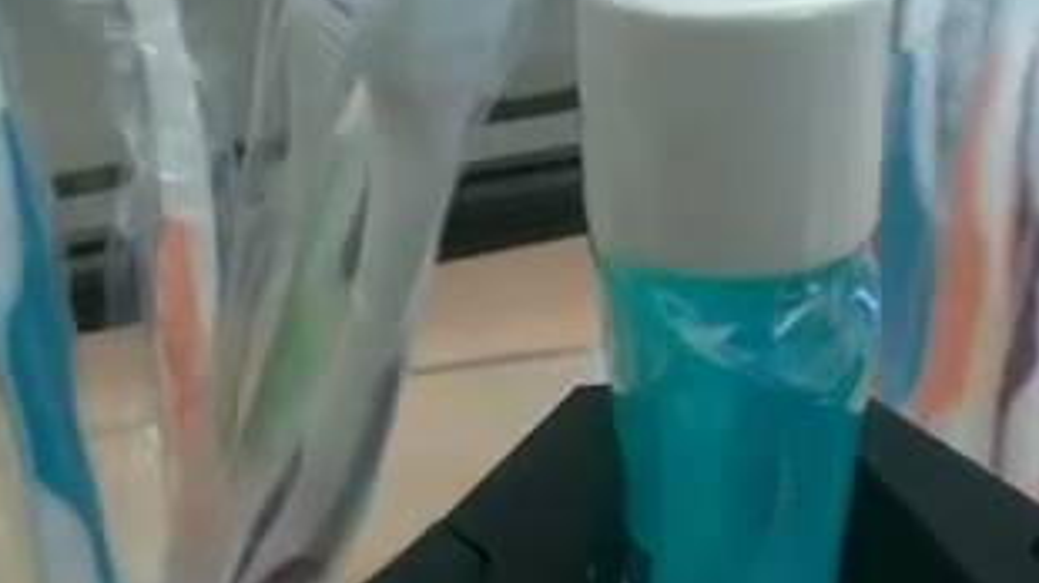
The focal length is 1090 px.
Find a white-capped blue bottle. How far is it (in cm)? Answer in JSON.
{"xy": [728, 11], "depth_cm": 6.7}
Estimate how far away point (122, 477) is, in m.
0.244
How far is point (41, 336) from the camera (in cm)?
13.9
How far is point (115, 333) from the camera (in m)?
0.281
